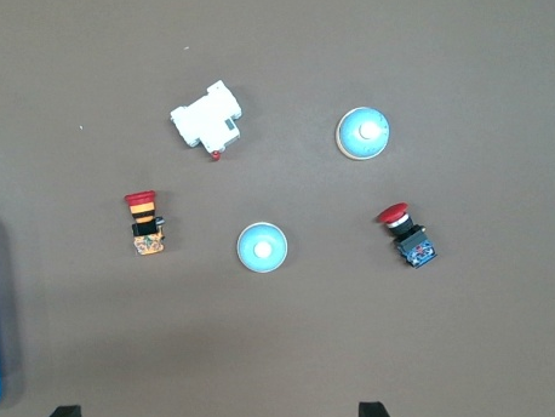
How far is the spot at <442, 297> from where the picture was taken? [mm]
The z-distance from the camera to the spot at <442, 297> is 616 millimeters.
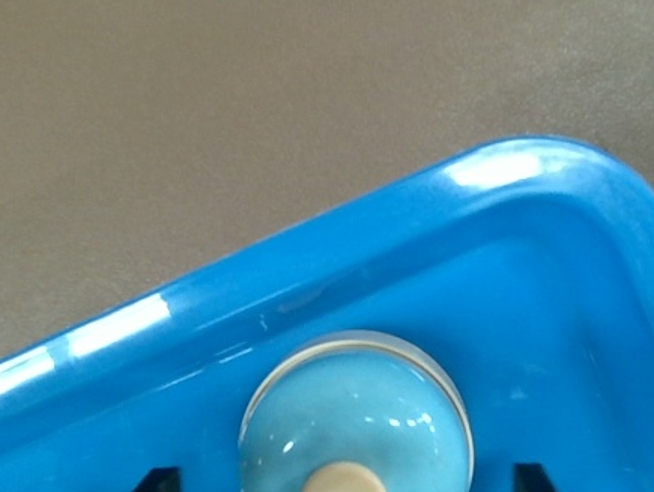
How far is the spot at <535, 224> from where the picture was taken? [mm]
The z-distance from the camera to the spot at <535, 224> is 147 millimeters.
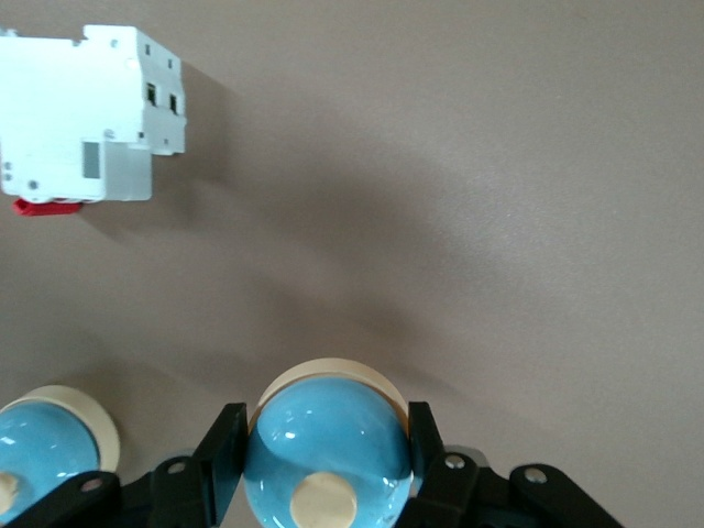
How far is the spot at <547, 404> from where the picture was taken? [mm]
The z-distance from the camera to the spot at <547, 404> is 200 millimeters.
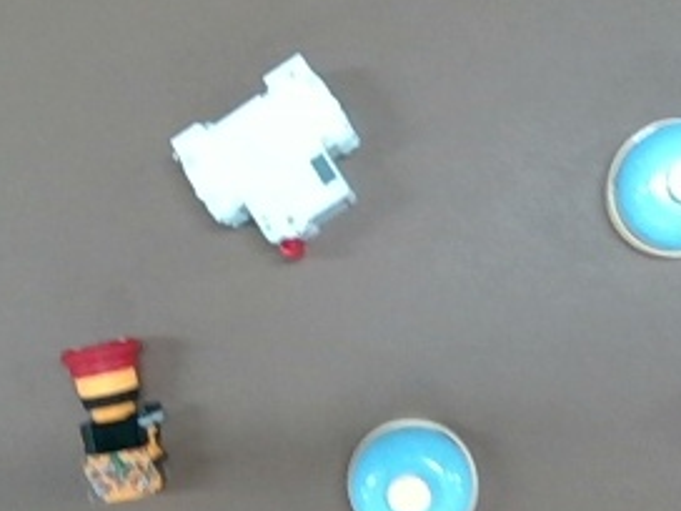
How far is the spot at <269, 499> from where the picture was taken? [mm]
The z-distance from the camera to the spot at <269, 499> is 484 millimeters.
